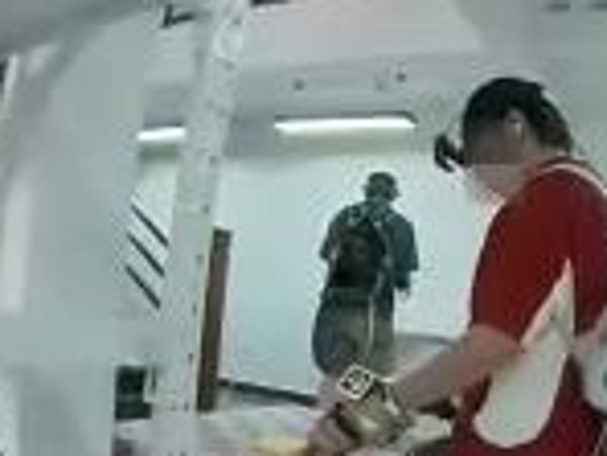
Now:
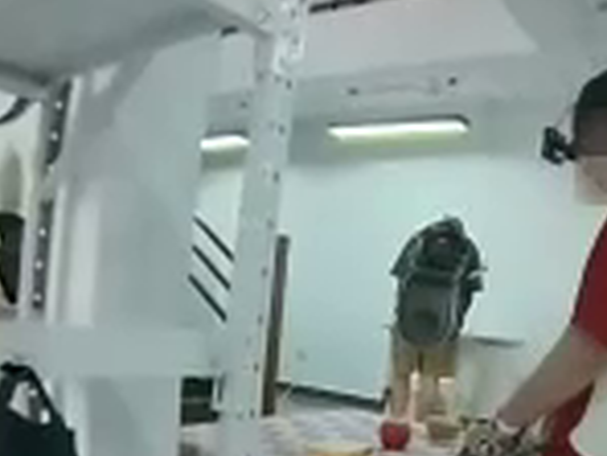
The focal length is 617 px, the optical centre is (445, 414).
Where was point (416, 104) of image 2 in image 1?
[361, 100]
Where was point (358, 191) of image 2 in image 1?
[300, 185]
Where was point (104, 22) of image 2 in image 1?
[43, 0]
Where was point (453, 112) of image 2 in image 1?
[399, 109]
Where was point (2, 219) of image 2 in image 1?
out of view
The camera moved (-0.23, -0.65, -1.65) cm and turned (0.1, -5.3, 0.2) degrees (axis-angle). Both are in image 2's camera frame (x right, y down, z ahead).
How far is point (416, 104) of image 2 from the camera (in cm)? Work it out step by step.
Same point in image 1: (361, 100)
Lens distortion: too large to triangulate
Estimated depth ≈ 430.8 cm
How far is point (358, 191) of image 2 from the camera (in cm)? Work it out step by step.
Same point in image 1: (300, 185)
Lens distortion: too large to triangulate
Estimated depth ≈ 462.1 cm
